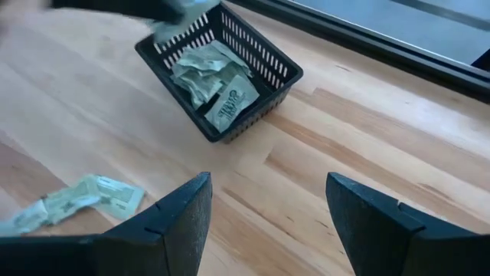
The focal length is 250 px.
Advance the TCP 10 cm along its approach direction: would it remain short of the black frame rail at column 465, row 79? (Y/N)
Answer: Y
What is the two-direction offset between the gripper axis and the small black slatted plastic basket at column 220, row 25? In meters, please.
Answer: left by 0.048 m / up by 0.078 m
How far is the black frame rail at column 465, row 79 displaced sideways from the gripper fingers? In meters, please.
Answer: right by 0.219 m
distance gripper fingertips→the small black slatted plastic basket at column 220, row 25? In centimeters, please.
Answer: 26.3 cm
